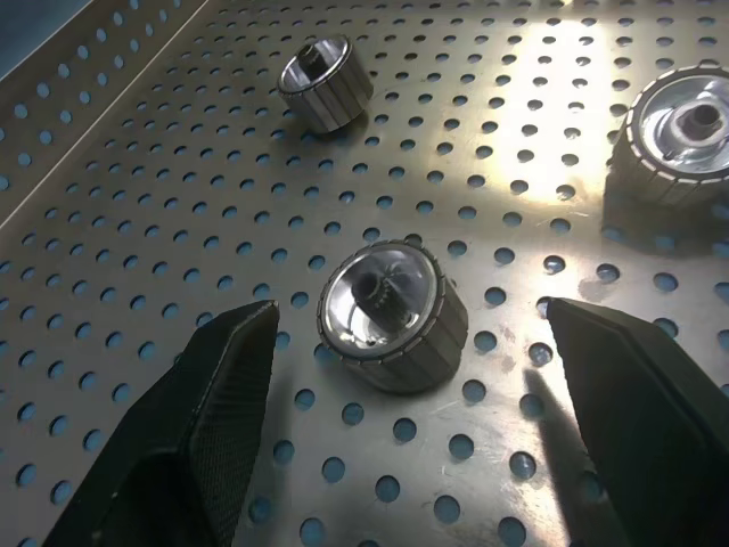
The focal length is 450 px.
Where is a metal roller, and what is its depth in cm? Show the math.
Pixel: (325, 84)
Endpoints: (297, 51), (359, 113)
Size in the image = √((359 − 297)² + (113 − 51)²) = 88 px
True size ≈ 3.5 cm
Depth = focal length × true size ÷ size in the image = 450 × 3.5 ÷ 88 = 17.9 cm
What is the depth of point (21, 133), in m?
0.199
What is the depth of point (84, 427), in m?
0.135
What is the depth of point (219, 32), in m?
0.259
